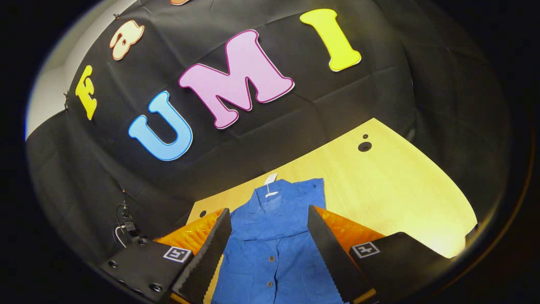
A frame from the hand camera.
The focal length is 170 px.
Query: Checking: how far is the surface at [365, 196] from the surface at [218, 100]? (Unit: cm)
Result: I'd say 62.1 centimetres.
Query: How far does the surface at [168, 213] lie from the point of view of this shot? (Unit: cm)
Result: Around 88.9 centimetres.
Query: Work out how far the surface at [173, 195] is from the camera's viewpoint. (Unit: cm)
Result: Maybe 86.1 centimetres.
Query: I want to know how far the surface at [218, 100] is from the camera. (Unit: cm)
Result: I'd say 57.6 centimetres.
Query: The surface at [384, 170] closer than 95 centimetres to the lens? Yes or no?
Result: yes
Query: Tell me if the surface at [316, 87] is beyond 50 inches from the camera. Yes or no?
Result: no
